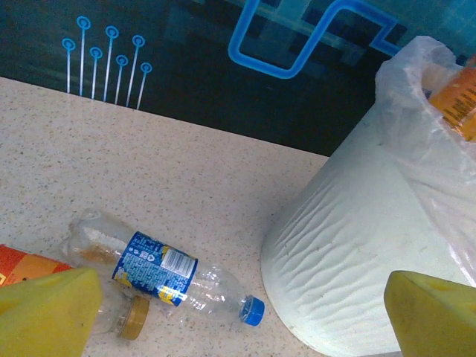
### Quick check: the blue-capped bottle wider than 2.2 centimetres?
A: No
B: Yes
B

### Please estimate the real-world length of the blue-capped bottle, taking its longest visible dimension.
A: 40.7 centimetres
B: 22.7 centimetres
B

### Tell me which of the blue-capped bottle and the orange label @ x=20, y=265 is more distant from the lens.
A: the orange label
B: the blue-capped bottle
B

